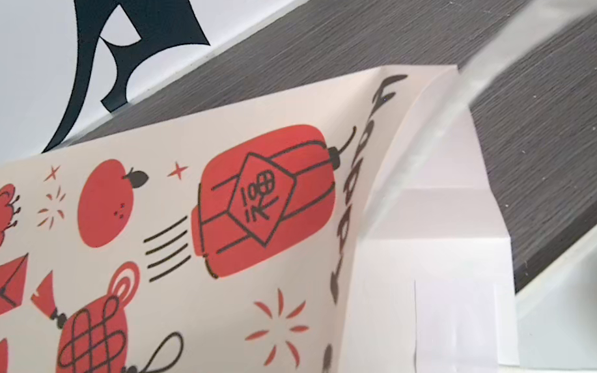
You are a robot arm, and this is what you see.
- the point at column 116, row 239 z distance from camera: 18.5 centimeters.
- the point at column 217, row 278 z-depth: 14.7 centimeters.
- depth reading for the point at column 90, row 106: 43.5 centimeters.
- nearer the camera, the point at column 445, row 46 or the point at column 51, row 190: The point at column 51, row 190.
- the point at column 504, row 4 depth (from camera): 37.9 centimeters.
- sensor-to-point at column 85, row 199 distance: 20.6 centimeters.
